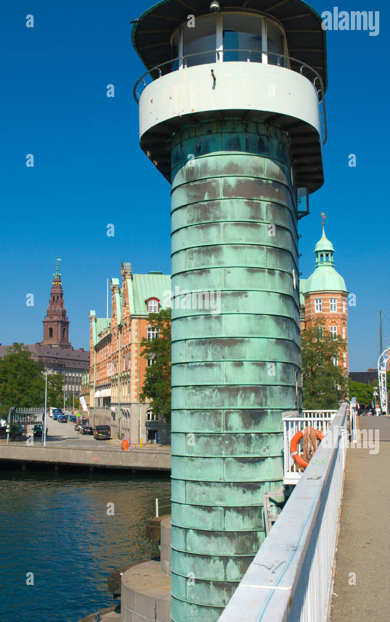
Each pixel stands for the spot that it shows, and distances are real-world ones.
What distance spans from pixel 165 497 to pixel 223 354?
3391cm

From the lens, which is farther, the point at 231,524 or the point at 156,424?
the point at 156,424

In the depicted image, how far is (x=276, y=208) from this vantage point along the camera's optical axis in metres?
13.0

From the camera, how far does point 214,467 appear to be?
39.8ft

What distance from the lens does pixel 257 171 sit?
41.7 ft

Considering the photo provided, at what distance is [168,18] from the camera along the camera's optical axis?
13726 millimetres

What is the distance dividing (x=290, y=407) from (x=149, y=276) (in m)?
61.2

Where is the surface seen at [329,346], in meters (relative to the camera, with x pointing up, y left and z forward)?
(-2.94, -11.20, 50.94)

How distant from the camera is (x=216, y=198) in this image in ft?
41.2

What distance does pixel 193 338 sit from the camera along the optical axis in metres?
12.5

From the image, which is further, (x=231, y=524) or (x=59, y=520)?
(x=59, y=520)

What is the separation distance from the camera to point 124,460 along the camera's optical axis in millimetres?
52549

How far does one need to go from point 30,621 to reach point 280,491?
1430 cm

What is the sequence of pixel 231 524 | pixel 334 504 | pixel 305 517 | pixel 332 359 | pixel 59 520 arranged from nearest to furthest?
pixel 305 517, pixel 334 504, pixel 231 524, pixel 59 520, pixel 332 359

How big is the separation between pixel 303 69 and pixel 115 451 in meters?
42.3

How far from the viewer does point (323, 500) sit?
585cm

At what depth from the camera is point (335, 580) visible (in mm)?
6162

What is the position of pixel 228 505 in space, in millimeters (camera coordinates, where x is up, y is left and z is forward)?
(-3847, -651, 11970)

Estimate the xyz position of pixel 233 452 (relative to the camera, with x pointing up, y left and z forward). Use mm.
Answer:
(-2811, -773, 12089)

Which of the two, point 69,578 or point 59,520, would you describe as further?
point 59,520

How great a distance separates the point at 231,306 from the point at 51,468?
50.3 m

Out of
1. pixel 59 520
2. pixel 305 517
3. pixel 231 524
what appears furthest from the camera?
pixel 59 520

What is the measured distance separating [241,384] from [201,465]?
1829 mm
